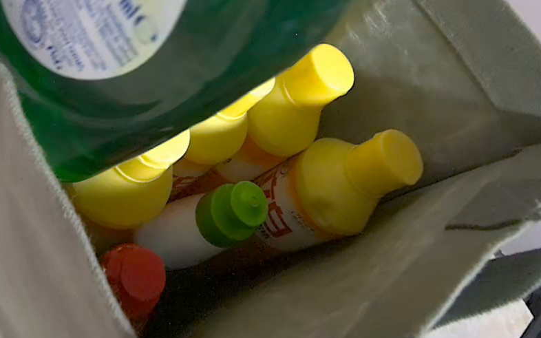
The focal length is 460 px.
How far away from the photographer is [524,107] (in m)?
0.263

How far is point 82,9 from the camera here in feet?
0.307

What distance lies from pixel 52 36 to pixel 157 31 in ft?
0.103

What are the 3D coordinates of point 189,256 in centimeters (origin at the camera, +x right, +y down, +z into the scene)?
(-4.7, 4.6, 26.4)

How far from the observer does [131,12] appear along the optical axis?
89mm

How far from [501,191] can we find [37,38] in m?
0.200

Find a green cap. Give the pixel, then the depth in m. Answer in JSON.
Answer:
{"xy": [229, 213], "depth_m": 0.252}

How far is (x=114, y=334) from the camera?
0.295 feet

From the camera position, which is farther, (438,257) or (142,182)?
(142,182)

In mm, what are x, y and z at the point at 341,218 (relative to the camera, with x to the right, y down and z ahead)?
(33, 23, 268)

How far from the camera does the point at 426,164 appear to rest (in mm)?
290

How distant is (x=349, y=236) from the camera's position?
27.5 centimetres

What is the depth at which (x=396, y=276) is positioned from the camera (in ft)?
0.646

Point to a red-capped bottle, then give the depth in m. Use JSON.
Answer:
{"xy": [136, 278], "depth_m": 0.195}

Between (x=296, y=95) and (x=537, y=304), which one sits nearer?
(x=296, y=95)

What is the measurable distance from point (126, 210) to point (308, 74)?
118 mm

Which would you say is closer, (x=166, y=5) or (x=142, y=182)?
(x=166, y=5)

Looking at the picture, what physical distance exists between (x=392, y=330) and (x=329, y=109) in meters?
0.176

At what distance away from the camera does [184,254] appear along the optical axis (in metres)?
0.262
